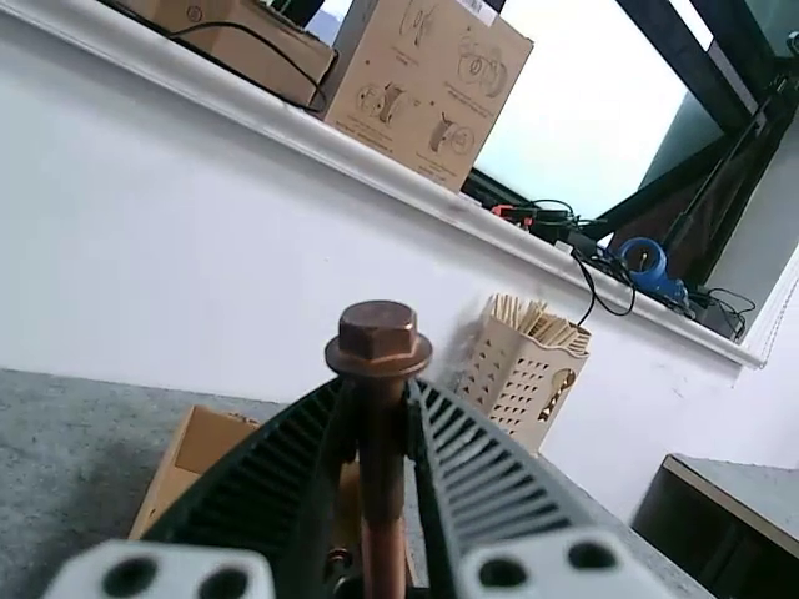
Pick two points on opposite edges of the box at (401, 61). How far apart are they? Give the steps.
Real size ≈ 19.5 cm
Edges: (340, 30), (499, 112)
Size in pixels = √((499 - 340)² + (112 - 30)²) = 179 px
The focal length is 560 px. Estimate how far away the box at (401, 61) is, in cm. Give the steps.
Depth = focal length · real size / size in pixels = 560 · 19.5 / 179 = 61.0 cm
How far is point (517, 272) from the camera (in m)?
0.721
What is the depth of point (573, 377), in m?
0.751
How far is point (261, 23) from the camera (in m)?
0.410
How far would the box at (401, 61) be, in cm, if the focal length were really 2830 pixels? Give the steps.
Depth = focal length · real size / size in pixels = 2830 · 19.5 / 179 = 308.3 cm
